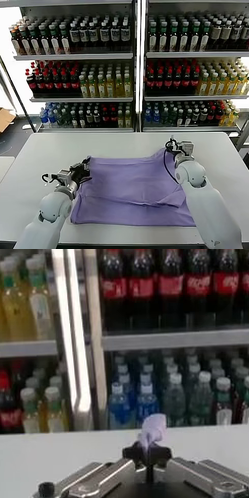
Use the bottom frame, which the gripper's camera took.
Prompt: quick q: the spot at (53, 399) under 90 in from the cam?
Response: Yes.

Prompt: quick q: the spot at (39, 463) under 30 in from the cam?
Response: Yes.

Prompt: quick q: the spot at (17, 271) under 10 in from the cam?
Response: No.

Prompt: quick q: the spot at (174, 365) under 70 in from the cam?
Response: Yes.

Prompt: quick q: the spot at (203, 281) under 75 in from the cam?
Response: Yes.

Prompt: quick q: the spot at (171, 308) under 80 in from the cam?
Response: Yes.

